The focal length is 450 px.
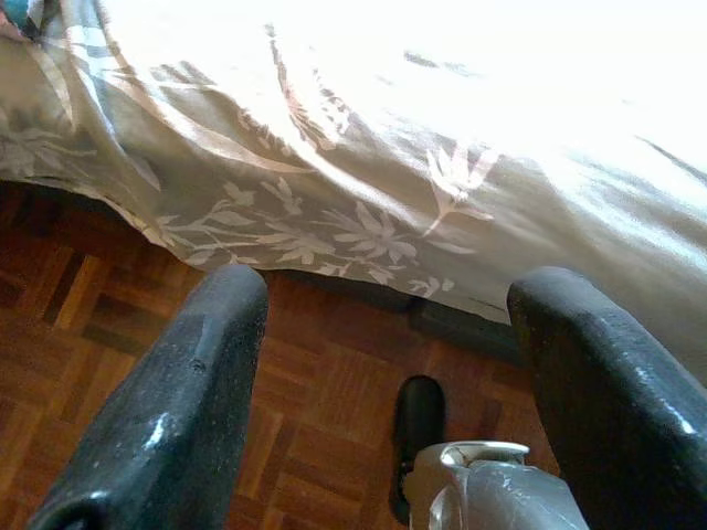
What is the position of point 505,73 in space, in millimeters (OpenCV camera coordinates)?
(95, -121, 279)

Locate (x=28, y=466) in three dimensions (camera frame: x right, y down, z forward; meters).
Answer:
(-0.511, 0.317, 0.687)

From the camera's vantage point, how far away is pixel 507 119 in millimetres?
274

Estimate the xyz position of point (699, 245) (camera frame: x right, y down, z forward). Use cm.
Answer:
(20.5, -1.1, 26.1)

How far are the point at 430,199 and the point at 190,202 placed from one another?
0.197 meters

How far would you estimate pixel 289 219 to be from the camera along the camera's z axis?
34.8cm

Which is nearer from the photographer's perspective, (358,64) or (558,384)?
(558,384)

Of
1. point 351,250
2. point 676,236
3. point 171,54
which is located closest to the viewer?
point 676,236

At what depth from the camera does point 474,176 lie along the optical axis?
277mm

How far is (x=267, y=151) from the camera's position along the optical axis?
300 millimetres

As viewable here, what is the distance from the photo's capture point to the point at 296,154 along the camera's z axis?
0.295 meters

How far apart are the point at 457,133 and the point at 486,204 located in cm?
4.8

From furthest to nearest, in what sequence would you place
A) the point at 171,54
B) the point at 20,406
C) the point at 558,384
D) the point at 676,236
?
the point at 20,406, the point at 171,54, the point at 676,236, the point at 558,384

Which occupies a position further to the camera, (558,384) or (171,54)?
(171,54)

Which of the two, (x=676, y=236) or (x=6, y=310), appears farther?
(x=6, y=310)

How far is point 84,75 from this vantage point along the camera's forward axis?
0.307 meters

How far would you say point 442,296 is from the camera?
391 mm

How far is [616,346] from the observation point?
67mm

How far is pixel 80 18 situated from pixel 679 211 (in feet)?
1.337

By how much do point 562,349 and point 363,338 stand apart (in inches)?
25.07

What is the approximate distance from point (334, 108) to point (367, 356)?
18.94 inches

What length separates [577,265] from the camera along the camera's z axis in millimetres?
282

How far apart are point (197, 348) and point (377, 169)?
9.36 inches
